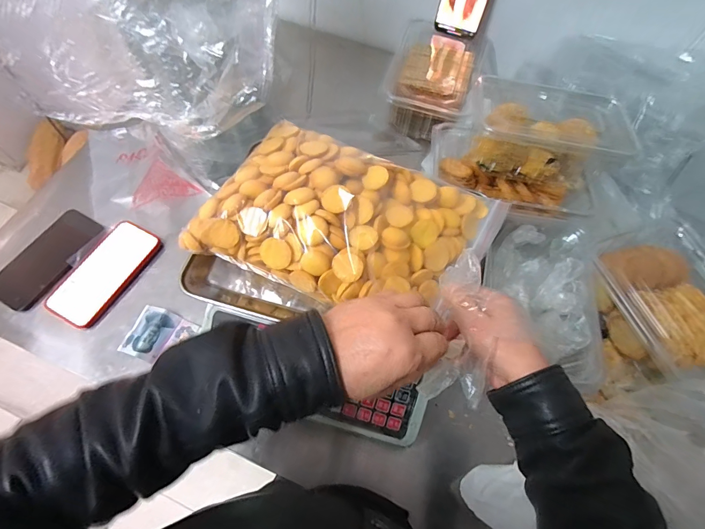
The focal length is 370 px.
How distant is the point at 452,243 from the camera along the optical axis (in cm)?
39.5

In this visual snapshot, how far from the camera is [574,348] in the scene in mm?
424

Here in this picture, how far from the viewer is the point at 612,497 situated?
0.792 feet

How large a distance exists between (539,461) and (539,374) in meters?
0.063

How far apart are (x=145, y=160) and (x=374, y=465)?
0.649 m

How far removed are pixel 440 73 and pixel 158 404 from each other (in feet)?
2.414

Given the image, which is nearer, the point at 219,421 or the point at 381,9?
the point at 219,421

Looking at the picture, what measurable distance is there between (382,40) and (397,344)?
2.459ft

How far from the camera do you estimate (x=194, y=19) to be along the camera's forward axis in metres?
0.365

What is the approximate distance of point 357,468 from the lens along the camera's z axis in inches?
24.49

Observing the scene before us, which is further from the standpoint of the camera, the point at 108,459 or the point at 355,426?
the point at 355,426

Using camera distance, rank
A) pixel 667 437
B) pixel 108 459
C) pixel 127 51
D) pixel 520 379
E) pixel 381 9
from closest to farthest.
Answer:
pixel 108 459 → pixel 520 379 → pixel 667 437 → pixel 127 51 → pixel 381 9

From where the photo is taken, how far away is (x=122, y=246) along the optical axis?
55.2 cm

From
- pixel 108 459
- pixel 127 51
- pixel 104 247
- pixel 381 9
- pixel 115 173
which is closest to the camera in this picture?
pixel 108 459

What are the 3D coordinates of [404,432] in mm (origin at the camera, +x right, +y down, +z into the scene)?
(60, 196, 426)

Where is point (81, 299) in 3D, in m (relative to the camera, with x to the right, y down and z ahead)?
(-0.381, 0.049, 0.515)

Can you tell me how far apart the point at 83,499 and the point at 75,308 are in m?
0.396

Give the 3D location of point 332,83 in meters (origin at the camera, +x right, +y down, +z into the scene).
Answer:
(-0.039, -0.357, 0.726)

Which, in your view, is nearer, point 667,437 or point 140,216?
point 667,437

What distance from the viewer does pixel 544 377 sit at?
0.285 metres

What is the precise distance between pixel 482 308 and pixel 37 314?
0.574 meters

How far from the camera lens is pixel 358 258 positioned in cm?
33.8

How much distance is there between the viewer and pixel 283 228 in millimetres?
347
